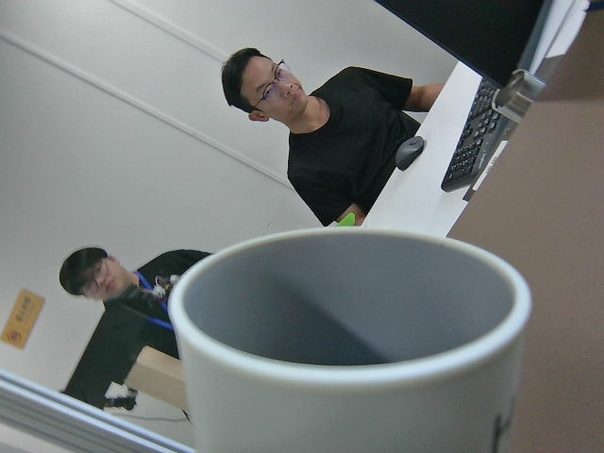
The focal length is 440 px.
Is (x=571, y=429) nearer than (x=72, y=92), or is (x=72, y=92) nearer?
(x=571, y=429)

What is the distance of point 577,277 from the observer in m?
0.344

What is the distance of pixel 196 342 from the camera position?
0.308 feet

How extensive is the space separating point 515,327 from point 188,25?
98.94 inches

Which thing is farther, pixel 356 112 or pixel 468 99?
pixel 356 112

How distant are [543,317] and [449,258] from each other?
0.276 meters

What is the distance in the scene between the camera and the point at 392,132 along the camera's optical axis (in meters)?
1.403

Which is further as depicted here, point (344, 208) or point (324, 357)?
point (344, 208)

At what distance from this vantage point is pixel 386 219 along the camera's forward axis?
1.109 meters

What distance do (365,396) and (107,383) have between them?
1464mm

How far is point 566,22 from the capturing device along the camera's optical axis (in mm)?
737

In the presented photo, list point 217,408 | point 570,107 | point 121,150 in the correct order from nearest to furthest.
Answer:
point 217,408, point 570,107, point 121,150

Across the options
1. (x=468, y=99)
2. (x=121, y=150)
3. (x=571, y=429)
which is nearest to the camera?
(x=571, y=429)

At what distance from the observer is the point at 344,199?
1.457 metres

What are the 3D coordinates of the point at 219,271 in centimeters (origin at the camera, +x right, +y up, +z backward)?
(-2.5, -1.4, -13.2)

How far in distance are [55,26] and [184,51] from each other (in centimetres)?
67.8

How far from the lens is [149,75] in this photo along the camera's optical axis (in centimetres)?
233.7

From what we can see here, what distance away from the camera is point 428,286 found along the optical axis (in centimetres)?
14.0

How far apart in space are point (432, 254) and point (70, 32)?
8.804ft

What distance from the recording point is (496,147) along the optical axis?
74.0 centimetres

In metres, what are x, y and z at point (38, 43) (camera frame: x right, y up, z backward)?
(-1.396, 0.955, -2.287)

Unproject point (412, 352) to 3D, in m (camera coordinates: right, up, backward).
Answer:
(0.037, -0.043, -0.147)

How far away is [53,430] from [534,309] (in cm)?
62.4
